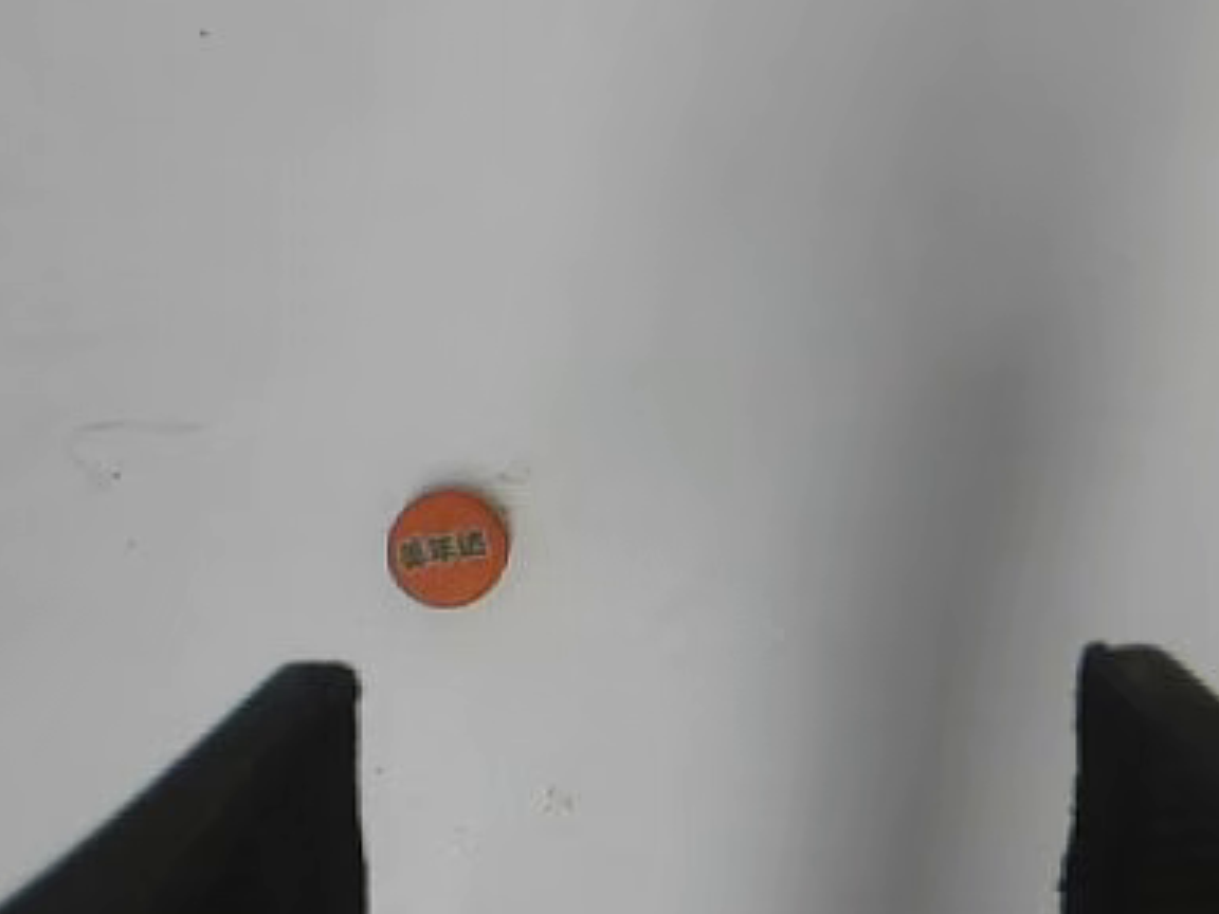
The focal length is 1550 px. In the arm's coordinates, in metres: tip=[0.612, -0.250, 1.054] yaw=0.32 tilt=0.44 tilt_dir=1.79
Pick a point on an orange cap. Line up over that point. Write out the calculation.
Orange cap: at (449, 544)
Where the gripper would land: (656, 566)
Error right in the picture ≈ -0.052 m
Error up in the picture ≈ 0.007 m
Picture right, in the arm's axes = (cos(yaw), sin(yaw)) = (cos(0.32), sin(0.32)) = (0.949, 0.315)
Picture up, in the arm's axes = (-sin(yaw), cos(yaw)) = (-0.315, 0.949)
Move = error right × picture right + error up × picture up = -0.052 × (0.949, 0.315) + 0.007 × (-0.315, 0.949) = (-0.052, -0.010) m
Target = tip + move = (0.612, -0.250) + (-0.052, -0.010) = (0.560, -0.260) m
Length of the move = √((-0.052)² + (-0.010)²) = 0.053 m
Lined up already (within 0.02 m)? 0.053 ≥ 0.02, so no
